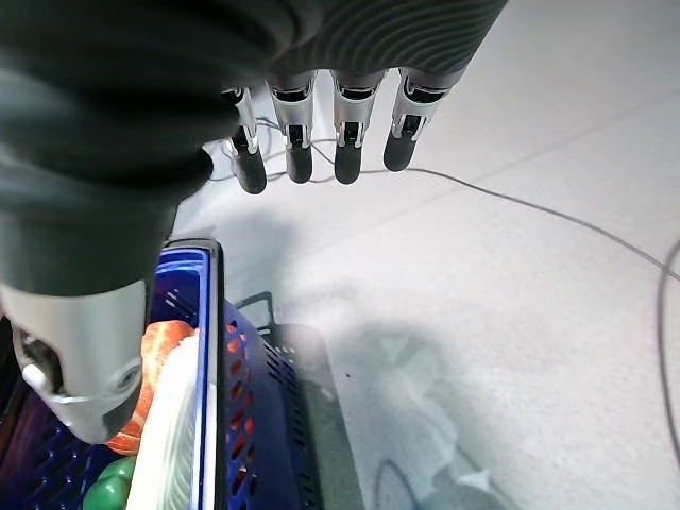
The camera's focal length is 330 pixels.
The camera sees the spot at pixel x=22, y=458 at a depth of 37.0 centimeters.
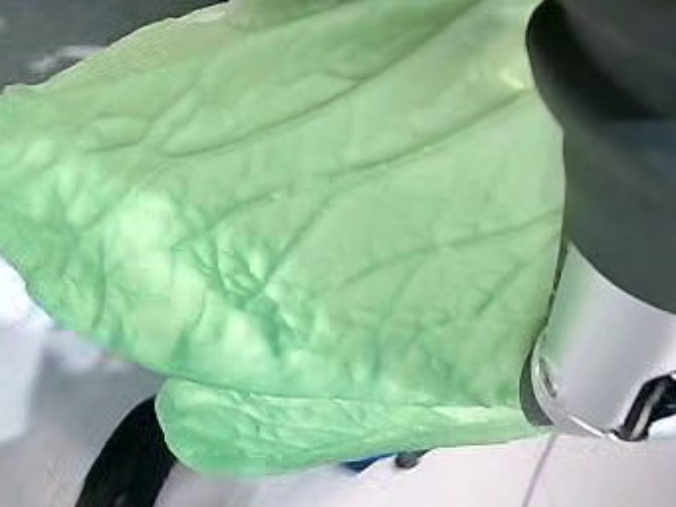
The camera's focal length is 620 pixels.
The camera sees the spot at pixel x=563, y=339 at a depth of 9.6 centimeters.
